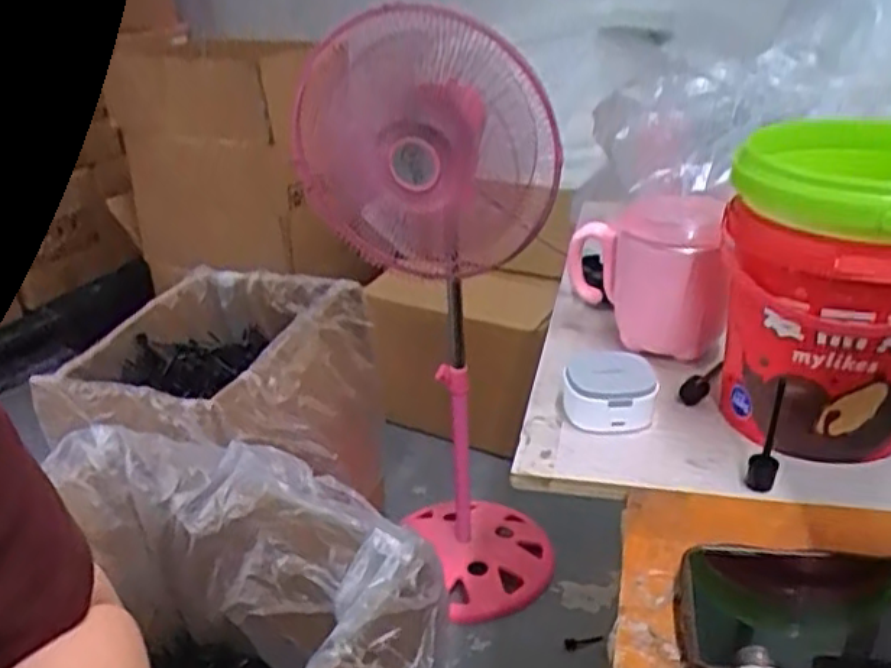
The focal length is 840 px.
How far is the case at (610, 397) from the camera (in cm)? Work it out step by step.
Edge pixels: (562, 392), (658, 392)
True size ≈ 5.8 cm
Size in the image = 658 - 562 = 96 px
Distance from the camera = focal length × true size / size in the image = 840 × 5.8 / 96 = 50.8 cm
